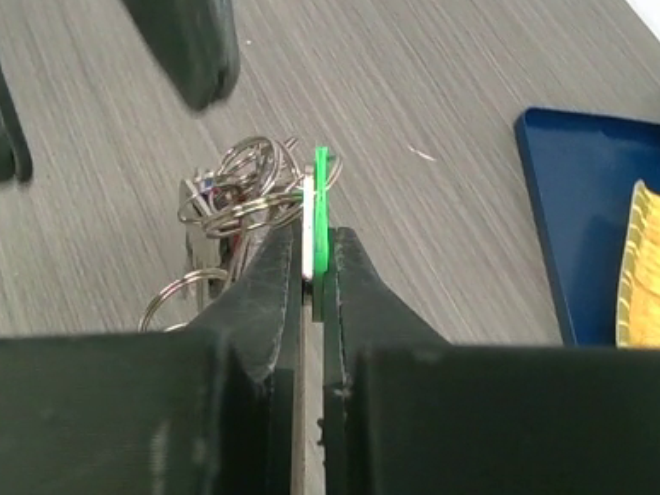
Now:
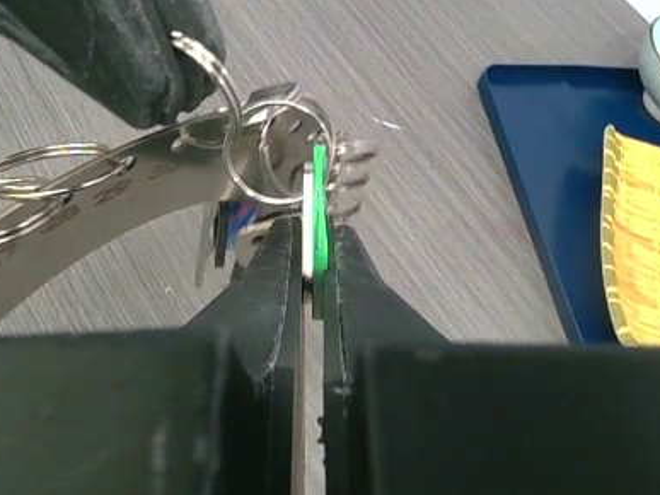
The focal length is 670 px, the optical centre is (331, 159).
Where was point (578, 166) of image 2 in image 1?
[604, 218]
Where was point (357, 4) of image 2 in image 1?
[405, 31]
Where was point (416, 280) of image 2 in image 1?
[433, 312]
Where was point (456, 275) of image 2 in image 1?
[471, 311]
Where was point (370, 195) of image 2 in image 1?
[397, 222]
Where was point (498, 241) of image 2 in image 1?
[517, 283]
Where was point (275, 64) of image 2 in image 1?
[319, 82]
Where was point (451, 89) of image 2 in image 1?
[488, 127]
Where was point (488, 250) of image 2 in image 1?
[506, 290]
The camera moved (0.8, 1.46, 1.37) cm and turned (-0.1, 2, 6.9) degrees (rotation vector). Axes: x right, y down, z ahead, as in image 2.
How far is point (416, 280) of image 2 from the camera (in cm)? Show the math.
Match in image 1: (433, 312)
Lens distortion: small
Corrected for the turn = (433, 312) rotated by (0.1, -2, -6.9) degrees = (427, 298)
Disparity in y = 298 − 280 = 18 px
Pixels from centre = 298 − 159 = 139 px
Depth = (focal length × move down − pixels from centre × move ahead) / disparity = (670 × 1.46 − 139 × 1.37) / 18 = (978.2 − 190.43) / 18 = 787.77 / 18 = 43.8 cm
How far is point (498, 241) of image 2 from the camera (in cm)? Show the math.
Match in image 1: (517, 283)
Lens distortion: small
Corrected for the turn = (517, 283) rotated by (0.1, -2, -6.9) degrees = (505, 259)
Disparity in y = 259 − 241 = 18 px
Pixels from centre = 259 − 159 = 100 px
Depth = (focal length × move down − pixels from centre × move ahead) / disparity = (670 × 1.46 − 100 × 1.37) / 18 = (978.2 − 137) / 18 = 841.2 / 18 = 46.7 cm
